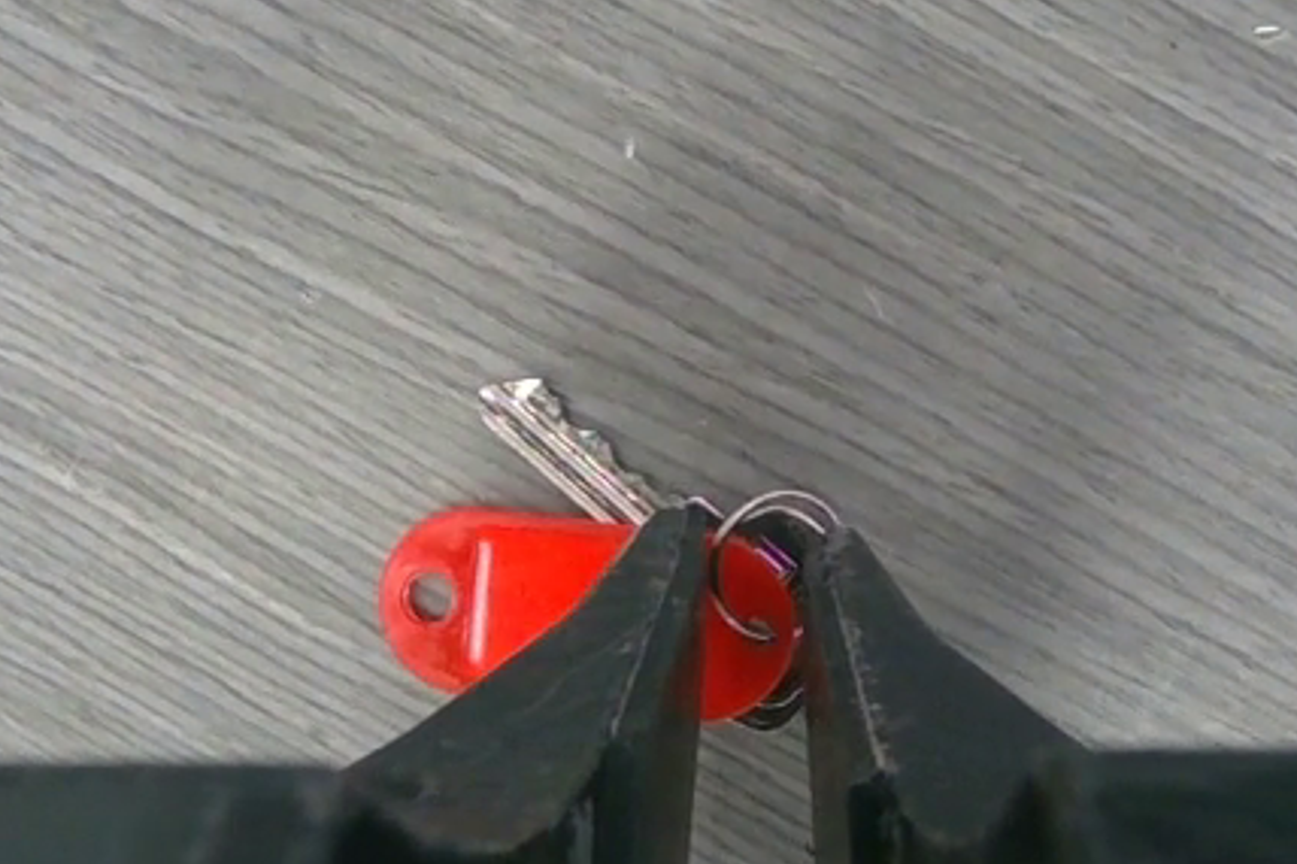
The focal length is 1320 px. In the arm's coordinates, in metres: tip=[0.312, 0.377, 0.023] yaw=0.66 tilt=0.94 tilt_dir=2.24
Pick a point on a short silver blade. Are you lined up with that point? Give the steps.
Short silver blade: pixel (562, 441)
Where the gripper would land, going straight down: (749, 552)
Error right in the image: about -0.023 m
Error up in the image: about 0.013 m
Image right, in the arm's axes = (cos(yaw), sin(yaw)) = (cos(0.66), sin(0.66)) = (0.790, 0.613)
Image up, in the arm's axes = (-sin(yaw), cos(yaw)) = (-0.613, 0.790)
Move = error right * image right + error up * image up = -0.023 * (0.790, 0.613) + 0.013 * (-0.613, 0.790) = (-0.026, -0.004) m
Goal = tip + move = (0.312, 0.377) + (-0.026, -0.004) = (0.286, 0.373) m
Distance to move = sqrt((-0.026)^2 + (-0.004)^2) = 0.026 m
Lined up (within 0.02 m)? 0.026 >= 0.02, so no
